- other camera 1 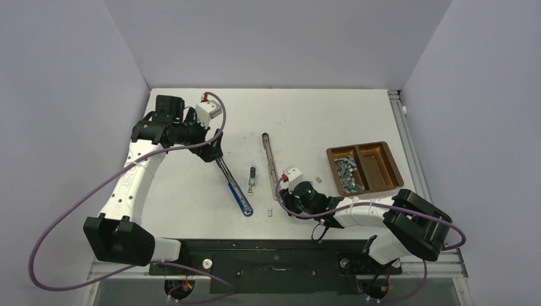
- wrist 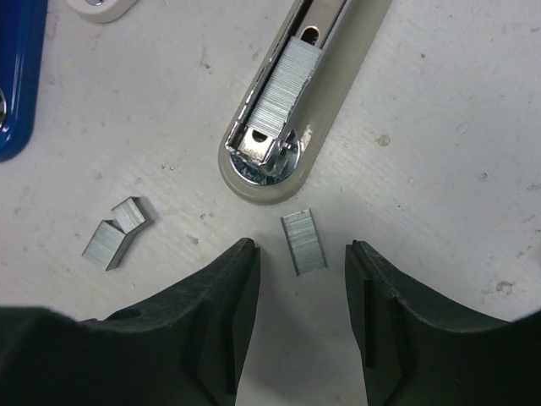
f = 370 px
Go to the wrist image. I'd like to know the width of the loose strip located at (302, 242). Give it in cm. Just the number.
1.2

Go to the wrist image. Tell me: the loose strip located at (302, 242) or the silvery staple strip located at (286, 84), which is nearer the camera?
silvery staple strip

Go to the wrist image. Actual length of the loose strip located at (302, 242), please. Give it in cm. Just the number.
2.5

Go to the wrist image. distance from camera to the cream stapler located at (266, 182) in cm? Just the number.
14.5

